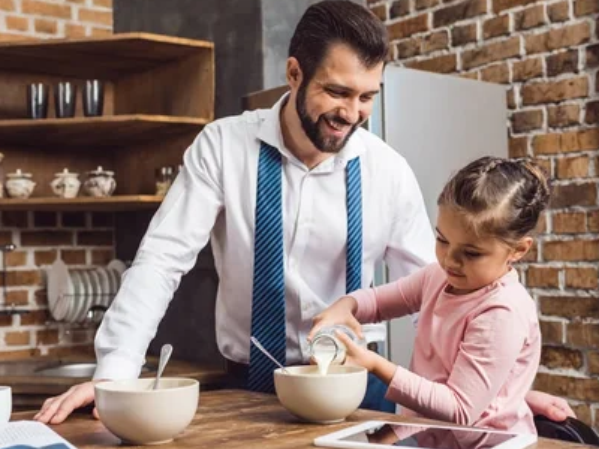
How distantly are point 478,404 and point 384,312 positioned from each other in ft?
1.23

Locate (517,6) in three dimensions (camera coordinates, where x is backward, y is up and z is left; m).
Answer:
(-2.94, 0.70, -0.70)

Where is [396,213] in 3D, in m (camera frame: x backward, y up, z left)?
(-2.13, 0.03, -0.22)

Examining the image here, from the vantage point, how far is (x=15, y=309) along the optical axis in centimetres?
352

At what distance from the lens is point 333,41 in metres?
1.88

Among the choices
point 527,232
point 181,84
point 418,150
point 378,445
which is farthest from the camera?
point 181,84

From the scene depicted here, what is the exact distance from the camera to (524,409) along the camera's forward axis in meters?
1.57

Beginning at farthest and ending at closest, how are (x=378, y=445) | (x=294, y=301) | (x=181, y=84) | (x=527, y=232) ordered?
1. (x=181, y=84)
2. (x=294, y=301)
3. (x=527, y=232)
4. (x=378, y=445)

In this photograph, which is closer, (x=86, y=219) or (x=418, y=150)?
(x=418, y=150)

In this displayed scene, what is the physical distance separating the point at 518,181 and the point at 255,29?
174 cm

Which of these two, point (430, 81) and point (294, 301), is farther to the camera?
point (430, 81)

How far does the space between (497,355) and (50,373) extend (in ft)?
7.20

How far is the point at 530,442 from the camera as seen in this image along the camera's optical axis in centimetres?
128

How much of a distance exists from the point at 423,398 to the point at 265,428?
265mm

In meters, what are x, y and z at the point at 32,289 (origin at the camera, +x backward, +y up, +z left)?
(-3.61, -0.26, 1.08)

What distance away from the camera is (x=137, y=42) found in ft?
10.5

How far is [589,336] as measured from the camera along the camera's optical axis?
273 cm

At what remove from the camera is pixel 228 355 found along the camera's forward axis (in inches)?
84.4

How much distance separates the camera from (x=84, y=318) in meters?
3.58

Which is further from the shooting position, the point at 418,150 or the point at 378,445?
the point at 418,150

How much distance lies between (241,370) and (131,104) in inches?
73.1

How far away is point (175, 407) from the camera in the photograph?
125 cm

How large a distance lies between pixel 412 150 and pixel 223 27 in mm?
980
